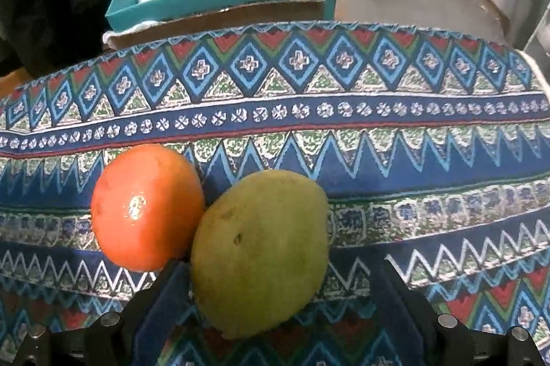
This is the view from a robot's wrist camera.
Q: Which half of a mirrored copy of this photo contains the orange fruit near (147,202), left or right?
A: Right.
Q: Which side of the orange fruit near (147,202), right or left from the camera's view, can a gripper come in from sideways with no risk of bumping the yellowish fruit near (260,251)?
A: Left.
